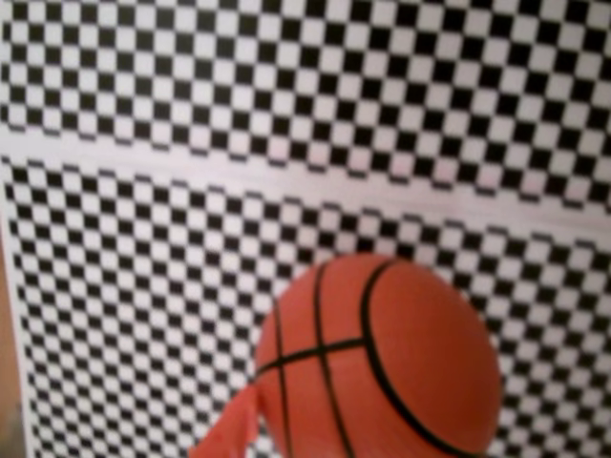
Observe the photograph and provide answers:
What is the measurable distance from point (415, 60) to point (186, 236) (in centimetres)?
10.3

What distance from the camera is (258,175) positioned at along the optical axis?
0.402ft

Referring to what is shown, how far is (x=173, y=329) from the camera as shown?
5.60 inches

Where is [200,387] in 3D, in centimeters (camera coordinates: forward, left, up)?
(14.8, 4.6, -6.9)

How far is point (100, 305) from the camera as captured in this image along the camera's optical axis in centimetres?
14.3

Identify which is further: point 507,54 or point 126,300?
point 126,300

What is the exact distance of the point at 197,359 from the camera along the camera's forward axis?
14.5cm

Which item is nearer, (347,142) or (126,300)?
(347,142)

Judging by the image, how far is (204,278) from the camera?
13.5cm

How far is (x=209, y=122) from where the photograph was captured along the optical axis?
11.9 cm

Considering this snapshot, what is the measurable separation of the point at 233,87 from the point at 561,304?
14.3 centimetres

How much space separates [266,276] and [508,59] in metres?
0.11

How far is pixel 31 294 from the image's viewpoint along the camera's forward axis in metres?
0.14

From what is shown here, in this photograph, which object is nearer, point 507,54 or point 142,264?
point 507,54

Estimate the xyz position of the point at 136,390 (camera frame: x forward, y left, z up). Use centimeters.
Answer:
(15.3, 7.7, -7.2)

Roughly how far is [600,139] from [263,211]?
0.383 feet

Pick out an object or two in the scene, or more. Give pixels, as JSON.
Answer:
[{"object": "basketball", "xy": [377, 367]}]

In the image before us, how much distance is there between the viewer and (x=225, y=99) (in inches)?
4.61
